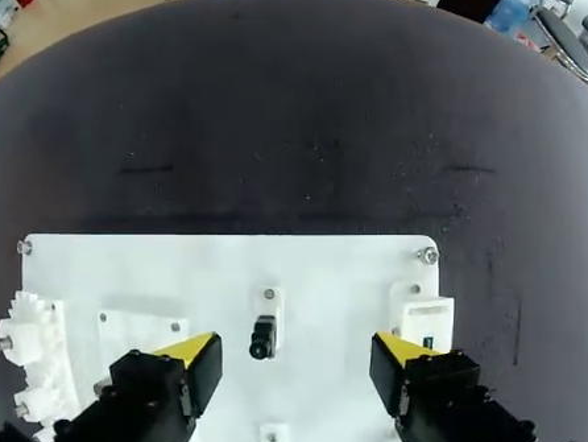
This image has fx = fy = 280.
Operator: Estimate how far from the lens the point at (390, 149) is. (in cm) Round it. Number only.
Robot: 16
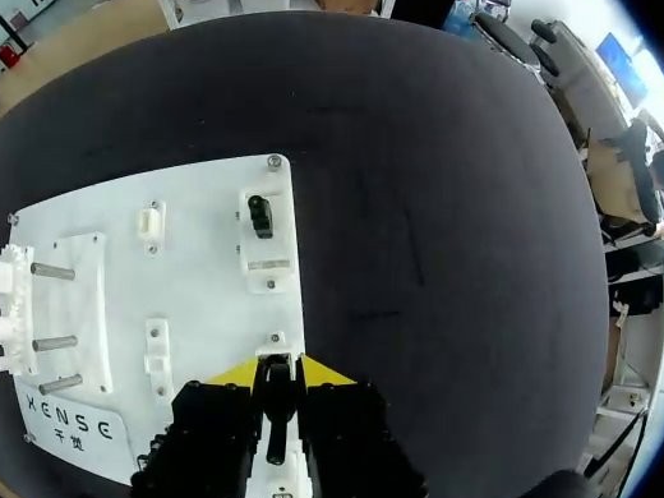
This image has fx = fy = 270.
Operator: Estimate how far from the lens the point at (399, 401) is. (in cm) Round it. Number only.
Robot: 16
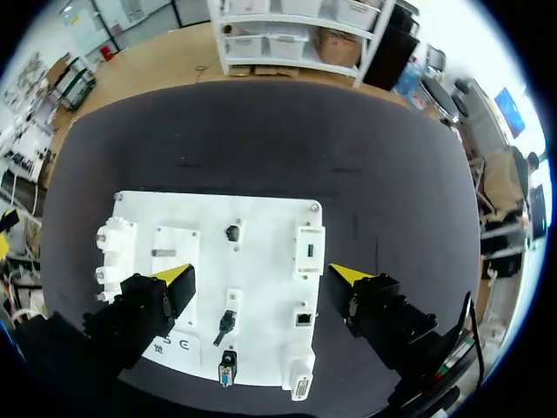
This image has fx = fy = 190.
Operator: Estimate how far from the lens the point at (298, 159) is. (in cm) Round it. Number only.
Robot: 23
